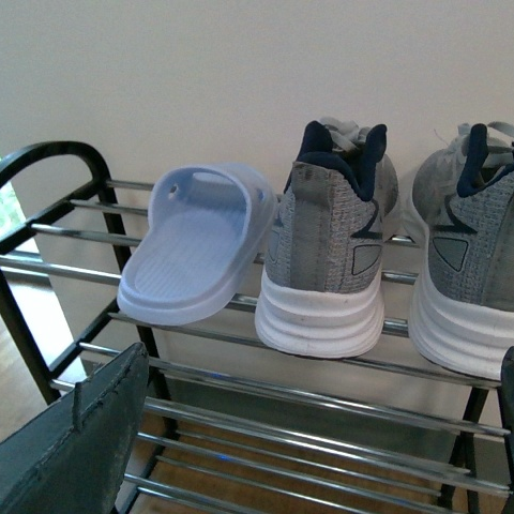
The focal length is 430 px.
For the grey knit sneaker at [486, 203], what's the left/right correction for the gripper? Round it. Right 9 cm.
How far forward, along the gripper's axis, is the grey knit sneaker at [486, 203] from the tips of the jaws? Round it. About 12 cm.
